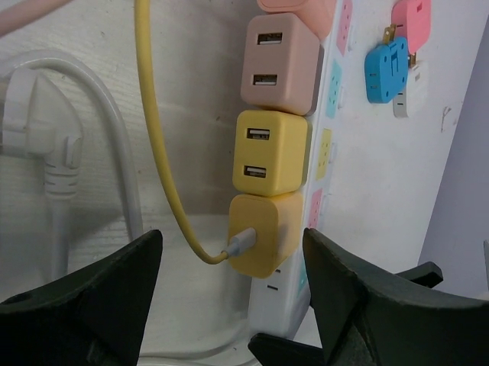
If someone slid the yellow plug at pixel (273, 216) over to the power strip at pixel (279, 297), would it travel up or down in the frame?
down

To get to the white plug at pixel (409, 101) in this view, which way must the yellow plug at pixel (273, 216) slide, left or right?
right

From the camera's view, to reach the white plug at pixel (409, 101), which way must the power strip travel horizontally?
right

